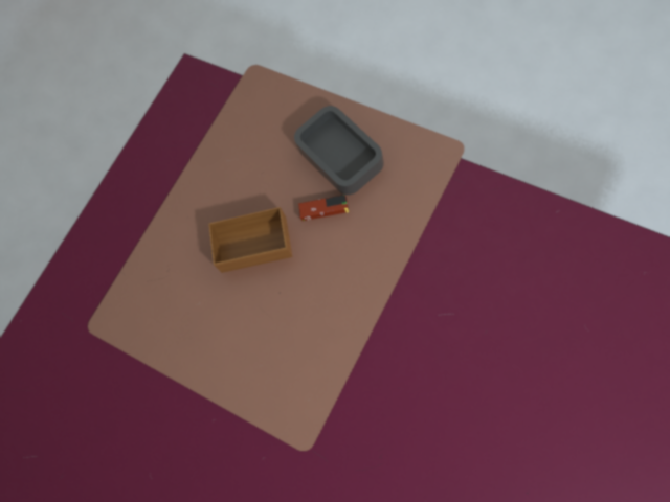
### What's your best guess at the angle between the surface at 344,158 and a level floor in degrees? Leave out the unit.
0

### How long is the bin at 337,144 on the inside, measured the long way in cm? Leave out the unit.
9.5

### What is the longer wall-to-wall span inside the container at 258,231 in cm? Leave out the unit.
9.0

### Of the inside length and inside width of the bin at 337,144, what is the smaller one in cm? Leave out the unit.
5.7

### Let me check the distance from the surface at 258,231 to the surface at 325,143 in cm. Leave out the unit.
14.6

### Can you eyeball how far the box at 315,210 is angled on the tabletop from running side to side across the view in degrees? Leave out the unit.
8

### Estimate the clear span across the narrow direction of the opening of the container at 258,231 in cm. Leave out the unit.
5.3

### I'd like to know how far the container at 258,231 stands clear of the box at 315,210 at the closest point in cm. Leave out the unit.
2.0

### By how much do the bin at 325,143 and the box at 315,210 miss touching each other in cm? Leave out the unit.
0.5

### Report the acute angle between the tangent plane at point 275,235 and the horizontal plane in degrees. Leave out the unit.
0

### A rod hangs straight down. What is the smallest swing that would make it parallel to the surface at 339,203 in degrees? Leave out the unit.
89

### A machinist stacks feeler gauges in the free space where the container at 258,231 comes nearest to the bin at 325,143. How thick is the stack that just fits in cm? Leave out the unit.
7.3

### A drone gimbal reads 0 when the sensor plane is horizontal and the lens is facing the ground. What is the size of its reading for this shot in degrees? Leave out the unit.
22

